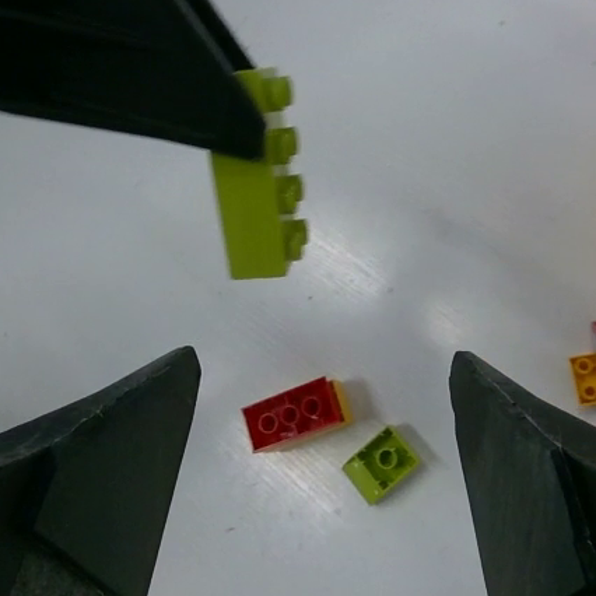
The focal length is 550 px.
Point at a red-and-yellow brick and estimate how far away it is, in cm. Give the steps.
Position in the image: (293, 413)
Edges: (248, 429), (339, 398)
Size in pixels = √((339 − 248)² + (429 − 398)²) = 96 px
Actual size ≈ 6.6 cm
Distance from the camera = focal length × actual size / size in pixels = 550 × 6.6 / 96 = 37.8 cm
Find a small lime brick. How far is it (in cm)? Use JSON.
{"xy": [382, 465], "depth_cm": 35.8}
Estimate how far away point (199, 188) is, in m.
0.48
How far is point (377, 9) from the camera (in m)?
0.47
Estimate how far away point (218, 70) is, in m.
0.15
